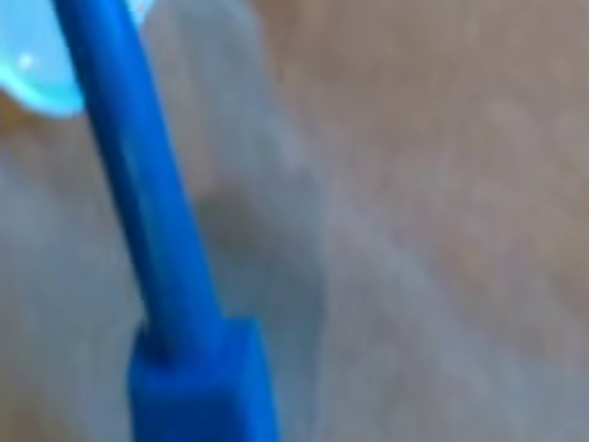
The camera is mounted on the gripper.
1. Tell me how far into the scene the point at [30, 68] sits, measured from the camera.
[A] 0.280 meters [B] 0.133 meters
[B] 0.133 meters
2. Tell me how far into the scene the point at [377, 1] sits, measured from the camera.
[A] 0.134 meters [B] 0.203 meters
[A] 0.134 meters
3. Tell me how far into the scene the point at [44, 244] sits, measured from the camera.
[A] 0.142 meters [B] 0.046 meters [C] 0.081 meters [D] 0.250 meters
[A] 0.142 meters
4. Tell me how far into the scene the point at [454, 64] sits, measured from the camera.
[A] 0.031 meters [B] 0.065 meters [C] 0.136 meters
[C] 0.136 meters
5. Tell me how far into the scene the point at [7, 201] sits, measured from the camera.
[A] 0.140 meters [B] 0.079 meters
[A] 0.140 meters
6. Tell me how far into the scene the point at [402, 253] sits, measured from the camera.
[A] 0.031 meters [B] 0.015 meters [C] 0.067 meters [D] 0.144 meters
[D] 0.144 meters
